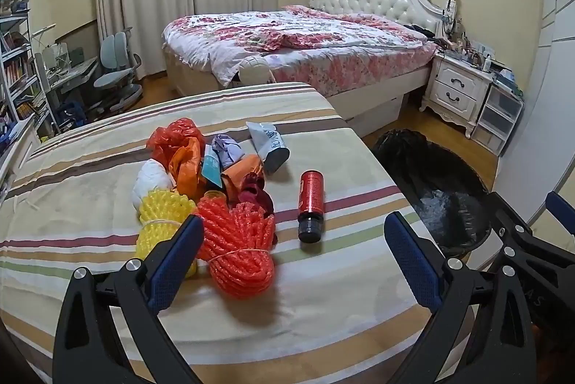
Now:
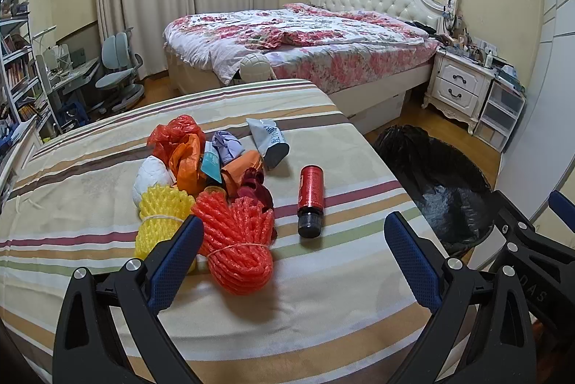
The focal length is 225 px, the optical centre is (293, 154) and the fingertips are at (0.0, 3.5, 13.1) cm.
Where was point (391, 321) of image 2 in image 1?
[390, 324]
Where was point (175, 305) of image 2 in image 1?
[175, 307]
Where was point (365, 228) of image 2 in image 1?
[364, 232]
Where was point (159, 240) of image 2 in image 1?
[159, 241]
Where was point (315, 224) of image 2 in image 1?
[315, 229]
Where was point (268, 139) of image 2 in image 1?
[268, 143]
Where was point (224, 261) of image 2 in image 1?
[226, 267]
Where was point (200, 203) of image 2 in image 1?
[201, 208]
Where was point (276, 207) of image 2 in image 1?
[276, 212]
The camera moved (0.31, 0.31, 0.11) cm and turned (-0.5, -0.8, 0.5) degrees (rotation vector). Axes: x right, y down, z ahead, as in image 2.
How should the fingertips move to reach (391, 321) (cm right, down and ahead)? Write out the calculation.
Same point in image 1: (390, 324)
Lens distortion: too large to triangulate
Estimated depth ≈ 12.2 cm
Right of the camera ≈ 7.4 cm
Down from the camera ≈ 12.5 cm
From the fingertips = (right, down, depth) − fingertips = (7.4, 12.5, 12.2) − (0.0, 3.5, 13.1) = (7.4, 9.0, -0.9) cm
Between the fingers? no
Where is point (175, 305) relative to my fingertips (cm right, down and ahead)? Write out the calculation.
Same point in image 1: (175, 307)
Lens distortion: too large to triangulate
Estimated depth ≈ 12.7 cm
Right of the camera ≈ -9.2 cm
Down from the camera ≈ 11.7 cm
From the fingertips = (right, down, depth) − fingertips = (-9.2, 11.7, 12.7) − (0.0, 3.5, 13.1) = (-9.2, 8.2, -0.4) cm
Between the fingers? no
